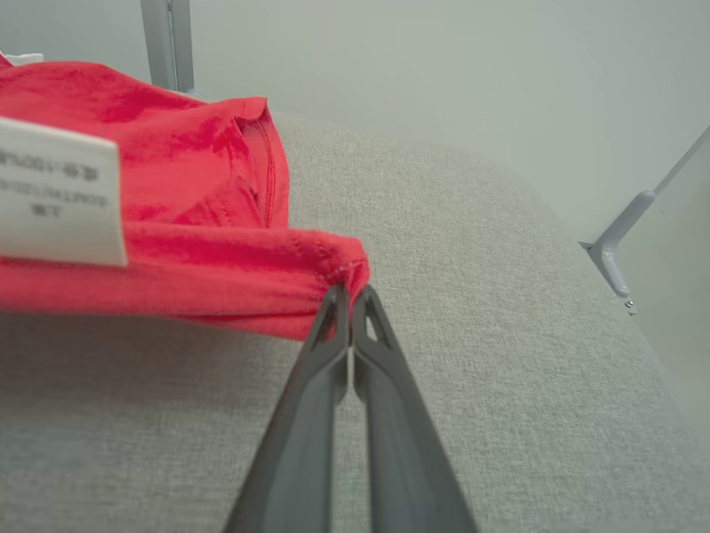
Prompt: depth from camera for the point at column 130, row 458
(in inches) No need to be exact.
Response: ~5 in.

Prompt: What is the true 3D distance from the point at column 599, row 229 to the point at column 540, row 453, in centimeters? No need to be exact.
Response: ~88 cm.

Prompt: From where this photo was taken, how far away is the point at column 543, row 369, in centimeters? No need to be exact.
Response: ~21 cm.

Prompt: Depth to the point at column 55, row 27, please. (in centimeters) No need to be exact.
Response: ~54 cm.

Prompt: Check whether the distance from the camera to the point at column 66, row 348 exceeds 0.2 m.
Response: Nope.

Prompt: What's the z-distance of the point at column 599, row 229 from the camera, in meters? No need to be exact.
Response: ~0.88 m.

